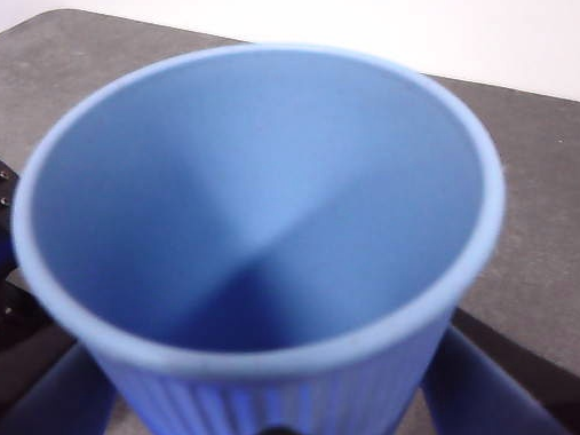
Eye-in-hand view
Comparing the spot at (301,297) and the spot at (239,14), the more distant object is the spot at (239,14).
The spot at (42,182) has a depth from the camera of 3 inches.
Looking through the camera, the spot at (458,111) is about 3 inches away.
